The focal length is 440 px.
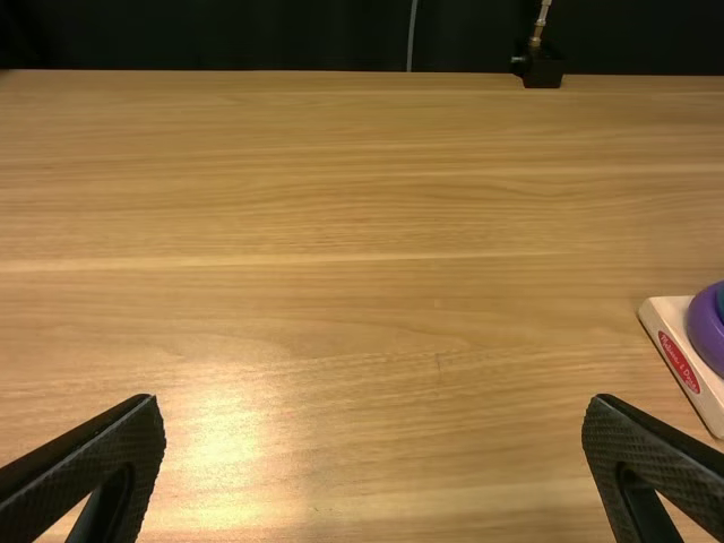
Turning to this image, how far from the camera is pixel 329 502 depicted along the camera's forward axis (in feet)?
0.633

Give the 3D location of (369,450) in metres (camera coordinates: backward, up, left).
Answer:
(-0.211, -0.087, -0.002)

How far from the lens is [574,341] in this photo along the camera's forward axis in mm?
263

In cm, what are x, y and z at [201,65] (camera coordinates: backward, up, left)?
(-56.0, 26.1, 20.9)

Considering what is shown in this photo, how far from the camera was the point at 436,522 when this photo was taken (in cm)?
18.9

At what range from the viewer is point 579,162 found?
418 mm

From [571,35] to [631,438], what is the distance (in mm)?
639

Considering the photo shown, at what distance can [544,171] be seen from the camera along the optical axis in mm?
403

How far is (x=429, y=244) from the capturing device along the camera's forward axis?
1.058 feet

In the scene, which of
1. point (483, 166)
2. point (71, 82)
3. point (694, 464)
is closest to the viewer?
point (694, 464)

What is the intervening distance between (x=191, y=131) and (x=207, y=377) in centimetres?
28.9

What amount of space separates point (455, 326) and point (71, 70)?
56.7 centimetres

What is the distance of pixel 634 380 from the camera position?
0.244 metres

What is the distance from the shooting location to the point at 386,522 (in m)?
0.188

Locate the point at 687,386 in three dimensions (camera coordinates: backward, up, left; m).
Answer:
(-0.237, -0.063, -0.174)

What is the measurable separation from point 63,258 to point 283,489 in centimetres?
22.4

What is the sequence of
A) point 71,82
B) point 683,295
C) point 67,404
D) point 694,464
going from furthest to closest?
point 71,82 → point 683,295 → point 67,404 → point 694,464

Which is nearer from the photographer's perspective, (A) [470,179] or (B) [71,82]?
(A) [470,179]

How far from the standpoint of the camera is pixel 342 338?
0.259m

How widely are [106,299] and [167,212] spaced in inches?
3.59

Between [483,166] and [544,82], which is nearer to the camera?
[483,166]

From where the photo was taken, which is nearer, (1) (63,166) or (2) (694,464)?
(2) (694,464)

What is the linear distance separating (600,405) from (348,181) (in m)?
0.323
